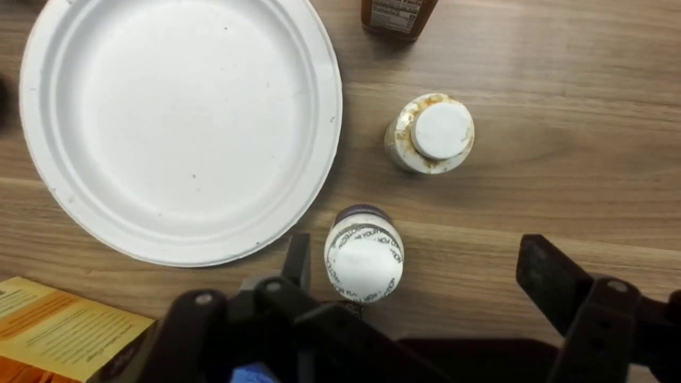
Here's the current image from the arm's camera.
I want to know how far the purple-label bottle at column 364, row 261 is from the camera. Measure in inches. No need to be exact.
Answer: 7 inches
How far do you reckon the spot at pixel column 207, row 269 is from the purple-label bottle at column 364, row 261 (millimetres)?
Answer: 150 millimetres
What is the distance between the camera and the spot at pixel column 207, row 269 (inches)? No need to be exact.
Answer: 11 inches
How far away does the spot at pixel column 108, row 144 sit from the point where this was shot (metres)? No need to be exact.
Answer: 0.28 metres
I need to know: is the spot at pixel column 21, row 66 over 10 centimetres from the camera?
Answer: yes
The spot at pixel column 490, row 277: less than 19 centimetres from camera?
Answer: no
